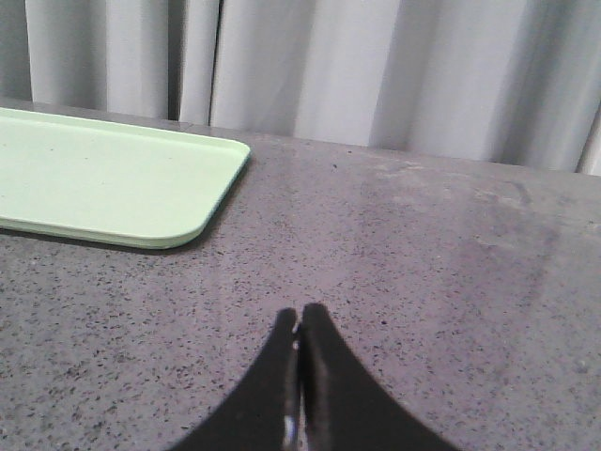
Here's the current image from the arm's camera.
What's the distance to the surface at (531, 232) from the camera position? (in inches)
about 17.0 inches
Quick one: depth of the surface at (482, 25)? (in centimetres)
about 58.6 centimetres
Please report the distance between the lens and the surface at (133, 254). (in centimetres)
about 31.4 centimetres
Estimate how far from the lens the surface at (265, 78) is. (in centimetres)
about 64.1 centimetres
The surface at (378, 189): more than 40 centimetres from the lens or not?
yes
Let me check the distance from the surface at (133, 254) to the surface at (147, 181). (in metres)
about 0.133 metres
